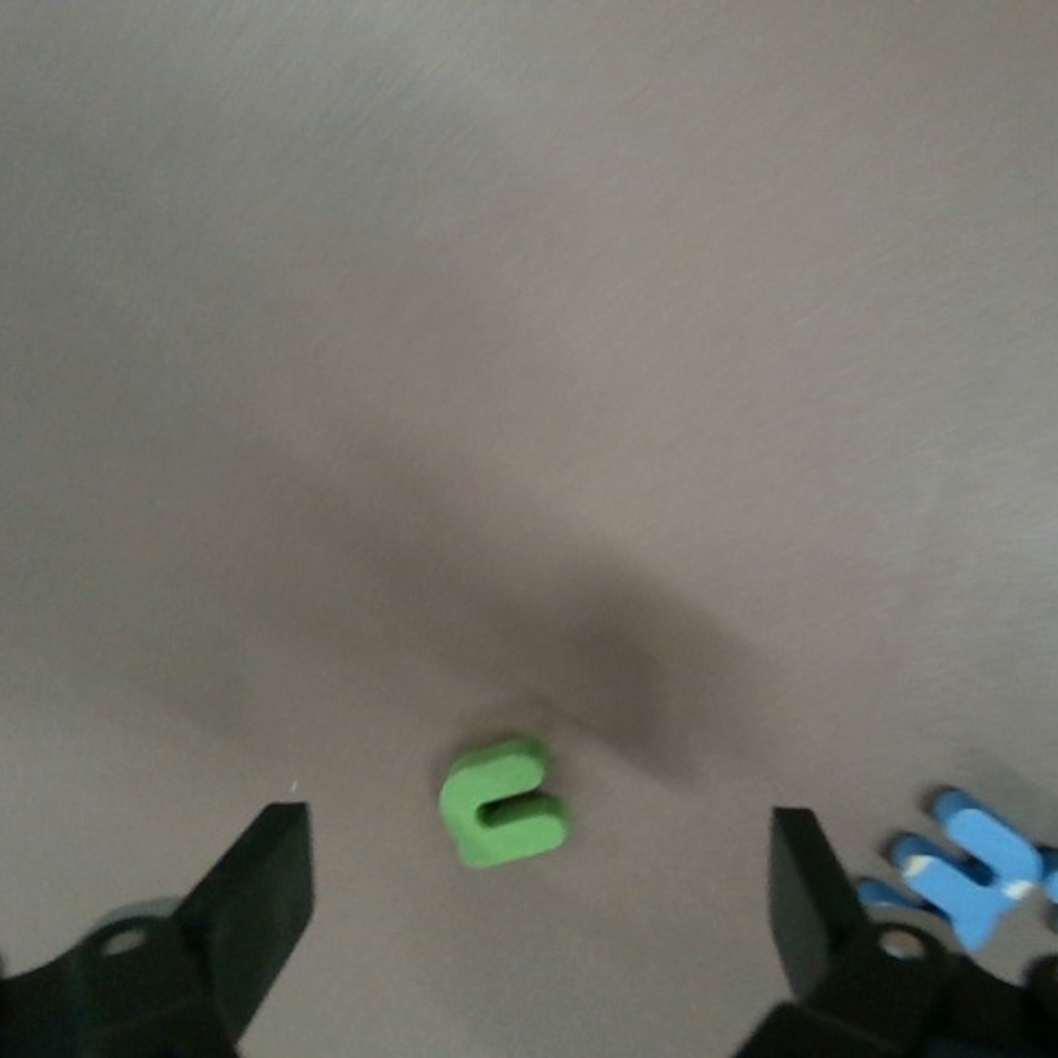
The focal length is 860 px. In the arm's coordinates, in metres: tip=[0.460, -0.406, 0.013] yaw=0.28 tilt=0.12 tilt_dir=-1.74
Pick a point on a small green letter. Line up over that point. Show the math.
Small green letter: pixel (503, 801)
Where the gripper would land: (548, 818)
Offset right in the image ≈ -0.010 m
Offset up in the image ≈ 0.001 m
Image right, in the arm's axes = (cos(yaw), sin(yaw)) = (cos(0.28), sin(0.28)) = (0.961, 0.276)
Image up, in the arm's axes = (-sin(yaw), cos(yaw)) = (-0.276, 0.961)
Move = offset right · image right + offset up · image up = -0.010 · (0.961, 0.276) + 0.001 · (-0.276, 0.961) = (-0.010, -0.002) m
Goal = tip + move = (0.460, -0.406) + (-0.010, -0.002) = (0.450, -0.408) m
Length of the move = √((-0.010)² + (-0.002)²) = 0.010 m
Lined up before moving (within 0.02 m)? 0.010 < 0.02, so yes
